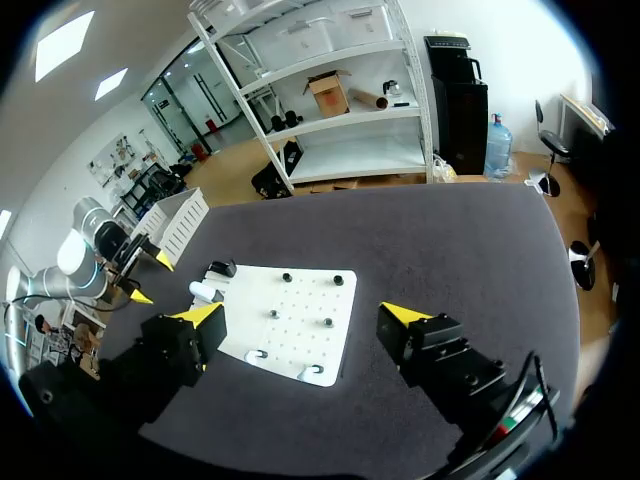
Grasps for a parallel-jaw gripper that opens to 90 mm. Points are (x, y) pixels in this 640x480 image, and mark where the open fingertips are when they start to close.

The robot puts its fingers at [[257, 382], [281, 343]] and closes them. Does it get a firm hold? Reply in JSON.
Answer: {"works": false, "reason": "slips"}

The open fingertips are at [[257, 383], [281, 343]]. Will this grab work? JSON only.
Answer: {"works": false, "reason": "slips"}

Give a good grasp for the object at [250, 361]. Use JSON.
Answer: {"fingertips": [[255, 372], [263, 343]]}

